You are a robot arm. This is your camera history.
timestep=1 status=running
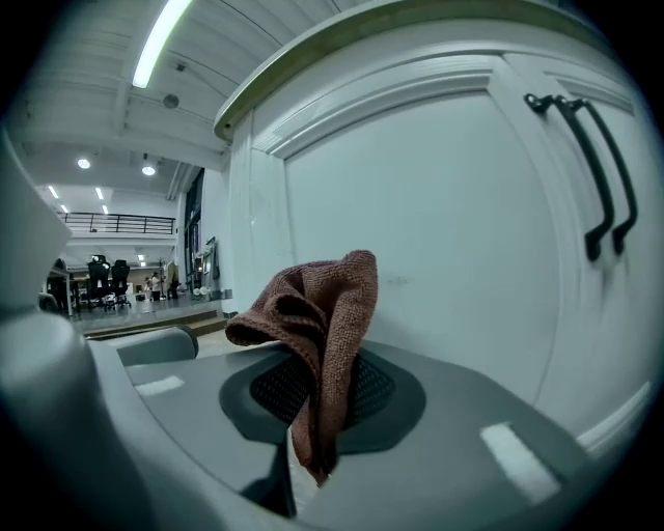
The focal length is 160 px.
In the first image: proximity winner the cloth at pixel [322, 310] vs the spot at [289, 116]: The cloth at pixel [322, 310]
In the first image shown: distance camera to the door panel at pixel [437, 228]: 8.3 cm
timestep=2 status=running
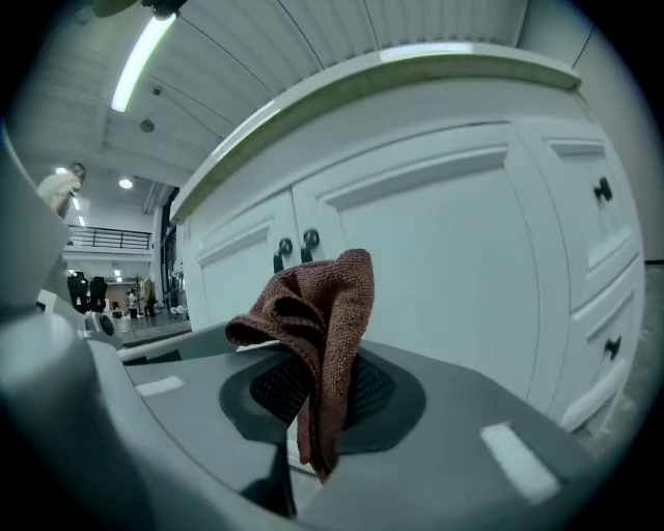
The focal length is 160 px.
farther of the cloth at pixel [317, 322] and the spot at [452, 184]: The spot at [452, 184]
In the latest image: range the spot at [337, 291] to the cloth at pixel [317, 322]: 2.1 cm
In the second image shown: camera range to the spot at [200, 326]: 27.0 cm
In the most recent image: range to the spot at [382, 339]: 14.4 cm
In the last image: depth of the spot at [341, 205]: 16.5 cm
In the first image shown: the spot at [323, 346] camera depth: 8.4 cm
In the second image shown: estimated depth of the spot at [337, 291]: 8.3 cm
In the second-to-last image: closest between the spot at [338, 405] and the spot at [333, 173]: The spot at [338, 405]
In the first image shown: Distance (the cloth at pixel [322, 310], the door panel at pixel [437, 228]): 8.5 cm
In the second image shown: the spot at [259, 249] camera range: 21.2 cm
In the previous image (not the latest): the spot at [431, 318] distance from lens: 8.5 cm
